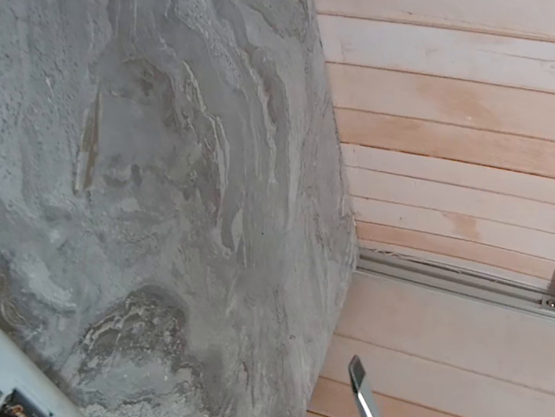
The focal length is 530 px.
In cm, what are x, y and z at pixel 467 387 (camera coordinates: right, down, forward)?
(31.0, 27.6, 82.0)

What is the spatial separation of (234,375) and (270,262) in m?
0.108

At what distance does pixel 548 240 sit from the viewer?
74.5cm

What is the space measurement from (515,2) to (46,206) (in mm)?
433

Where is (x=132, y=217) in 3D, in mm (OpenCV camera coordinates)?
(-83, 5, 362)

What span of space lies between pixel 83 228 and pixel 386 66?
403 millimetres

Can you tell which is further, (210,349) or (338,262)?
(338,262)

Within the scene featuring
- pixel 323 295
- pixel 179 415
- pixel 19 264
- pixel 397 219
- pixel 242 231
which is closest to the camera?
pixel 19 264

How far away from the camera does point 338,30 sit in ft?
1.979

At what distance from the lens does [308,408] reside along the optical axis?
86.6 cm

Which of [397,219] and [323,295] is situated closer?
[323,295]

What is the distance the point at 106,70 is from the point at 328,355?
0.680m

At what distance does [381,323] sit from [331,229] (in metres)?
0.262

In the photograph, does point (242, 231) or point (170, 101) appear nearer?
point (170, 101)

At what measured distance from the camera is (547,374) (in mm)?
794

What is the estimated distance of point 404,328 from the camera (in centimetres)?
89.6

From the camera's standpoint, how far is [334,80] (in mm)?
667

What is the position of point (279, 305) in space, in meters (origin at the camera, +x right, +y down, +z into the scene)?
(0.007, 0.102, 0.613)

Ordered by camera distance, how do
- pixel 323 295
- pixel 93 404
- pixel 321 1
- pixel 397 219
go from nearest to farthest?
1. pixel 93 404
2. pixel 321 1
3. pixel 323 295
4. pixel 397 219

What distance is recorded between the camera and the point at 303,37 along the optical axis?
53.0 centimetres

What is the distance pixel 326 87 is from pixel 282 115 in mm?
114

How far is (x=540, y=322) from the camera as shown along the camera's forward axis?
0.838 meters

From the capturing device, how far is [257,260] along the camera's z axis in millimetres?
540
